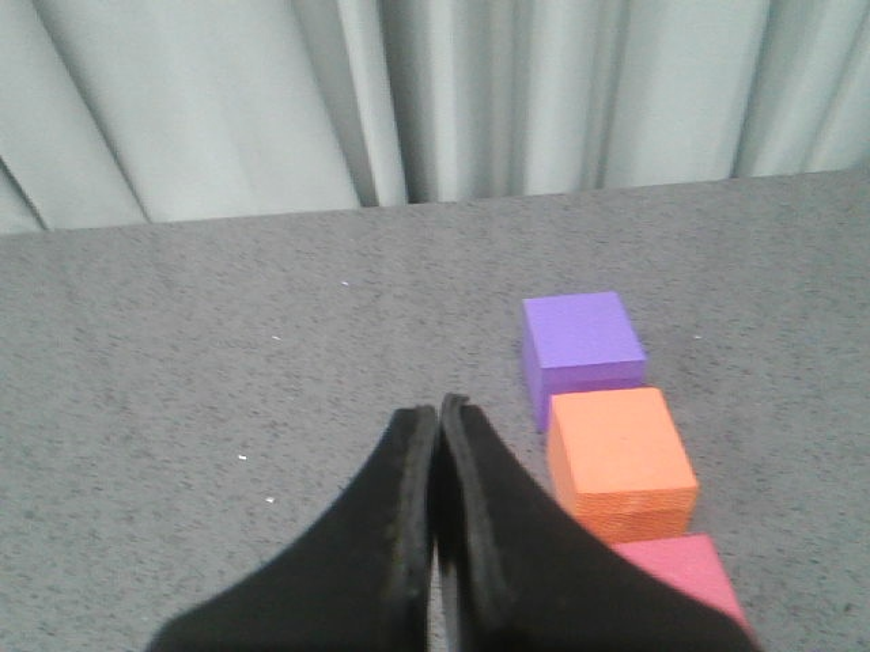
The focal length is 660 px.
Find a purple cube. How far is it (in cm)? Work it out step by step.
Position in the image: (581, 347)
Endpoints: (525, 367), (637, 341)
Apparent size = √((637 − 525)² + (367 − 341)²) = 115 px
Physical size ≈ 7.2 cm
Depth = focal length × physical size ÷ apparent size = 660 × 7.2 ÷ 115 = 41.3 cm
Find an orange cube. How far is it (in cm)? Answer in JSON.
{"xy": [620, 467], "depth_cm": 33.3}
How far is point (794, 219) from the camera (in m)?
0.579
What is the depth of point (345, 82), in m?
0.579
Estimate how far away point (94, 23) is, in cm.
51.9
